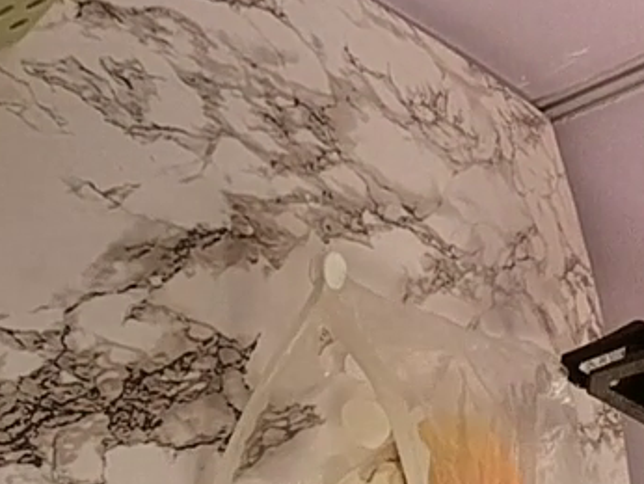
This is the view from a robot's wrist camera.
pixel (257, 116) distance to camera: 342 millimetres.
pixel (270, 401) depth: 288 millimetres.
closer to camera (pixel (579, 116) vs pixel (175, 311)): Pixel (175, 311).
